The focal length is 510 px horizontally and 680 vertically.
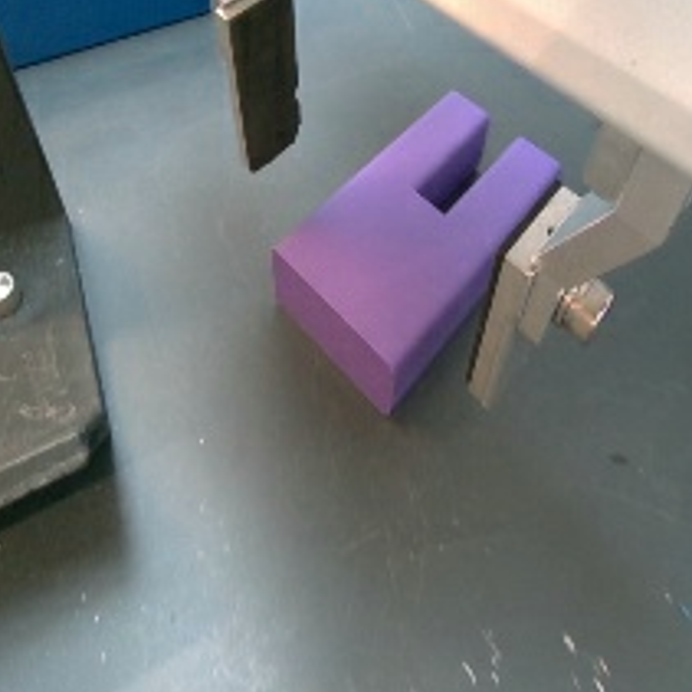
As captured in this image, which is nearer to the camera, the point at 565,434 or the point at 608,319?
the point at 565,434

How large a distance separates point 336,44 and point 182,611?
215 millimetres

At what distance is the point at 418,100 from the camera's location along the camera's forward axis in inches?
9.50

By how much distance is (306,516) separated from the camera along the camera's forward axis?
14.6 centimetres

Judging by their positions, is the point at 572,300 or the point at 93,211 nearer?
the point at 572,300

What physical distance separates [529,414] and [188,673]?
0.375 feet

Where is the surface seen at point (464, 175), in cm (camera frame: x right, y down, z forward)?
(4.8, -5.2, 20.9)

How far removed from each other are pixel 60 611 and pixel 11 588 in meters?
0.01

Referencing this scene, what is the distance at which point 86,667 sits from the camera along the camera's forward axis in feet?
0.41

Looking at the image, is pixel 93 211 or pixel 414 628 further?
pixel 93 211

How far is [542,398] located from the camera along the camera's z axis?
0.17 m

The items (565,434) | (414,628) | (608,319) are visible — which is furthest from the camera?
(608,319)

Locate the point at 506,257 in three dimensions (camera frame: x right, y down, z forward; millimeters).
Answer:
(35, -14, 111)

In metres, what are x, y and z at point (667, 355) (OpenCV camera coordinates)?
(0.113, 0.003, 0.178)

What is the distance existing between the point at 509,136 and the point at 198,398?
164 mm

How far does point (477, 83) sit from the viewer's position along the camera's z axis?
250 millimetres

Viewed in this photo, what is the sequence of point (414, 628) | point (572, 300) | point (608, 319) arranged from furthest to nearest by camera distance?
1. point (608, 319)
2. point (414, 628)
3. point (572, 300)

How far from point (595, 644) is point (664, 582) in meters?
0.03

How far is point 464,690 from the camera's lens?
0.13m

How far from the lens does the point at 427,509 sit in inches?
5.84

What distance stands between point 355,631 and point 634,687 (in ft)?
0.23

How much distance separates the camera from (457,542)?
14.4 cm

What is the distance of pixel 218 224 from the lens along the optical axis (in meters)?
0.20
